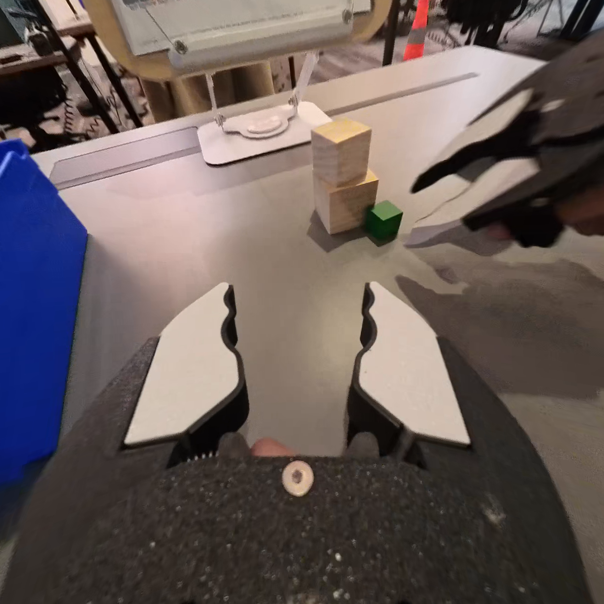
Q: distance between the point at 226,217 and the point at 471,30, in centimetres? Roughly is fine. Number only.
328
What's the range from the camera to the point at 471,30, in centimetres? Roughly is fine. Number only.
217
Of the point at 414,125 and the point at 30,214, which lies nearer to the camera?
point at 30,214
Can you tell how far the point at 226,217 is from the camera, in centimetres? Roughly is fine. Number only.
31
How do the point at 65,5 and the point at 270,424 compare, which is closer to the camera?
point at 270,424
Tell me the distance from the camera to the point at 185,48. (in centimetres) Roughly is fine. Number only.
27
